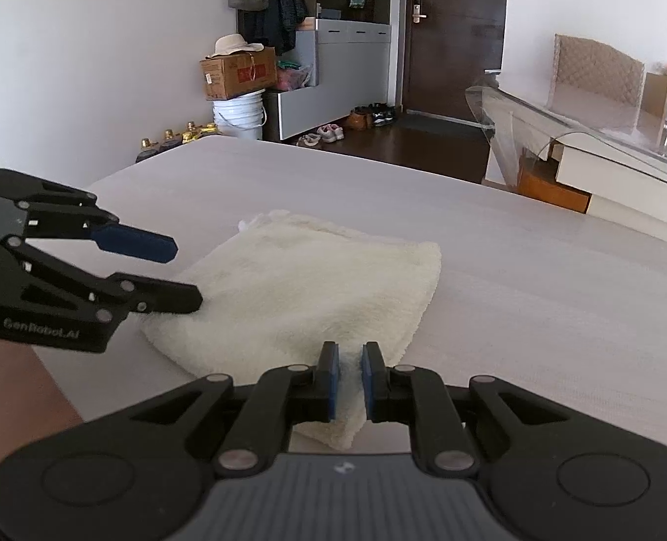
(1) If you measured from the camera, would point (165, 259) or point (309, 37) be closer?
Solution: Point (165, 259).
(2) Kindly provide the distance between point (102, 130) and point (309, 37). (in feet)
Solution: 4.7 feet.
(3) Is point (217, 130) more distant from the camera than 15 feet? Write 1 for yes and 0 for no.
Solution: 0
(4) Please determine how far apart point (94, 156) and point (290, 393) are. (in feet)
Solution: 6.3 feet.
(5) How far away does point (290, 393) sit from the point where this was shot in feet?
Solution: 0.3 feet.
